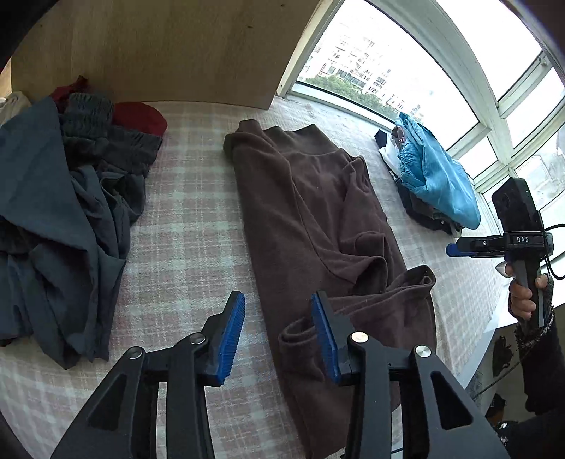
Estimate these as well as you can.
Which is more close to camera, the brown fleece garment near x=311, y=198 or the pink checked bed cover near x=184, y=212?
the pink checked bed cover
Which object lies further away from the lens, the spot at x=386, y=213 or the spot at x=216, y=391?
the spot at x=386, y=213
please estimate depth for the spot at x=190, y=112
268 mm
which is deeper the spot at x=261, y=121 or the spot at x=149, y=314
the spot at x=261, y=121
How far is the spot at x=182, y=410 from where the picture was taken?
39 mm
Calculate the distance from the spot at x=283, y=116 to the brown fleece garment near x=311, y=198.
207 mm
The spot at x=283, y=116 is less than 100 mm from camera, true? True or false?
false
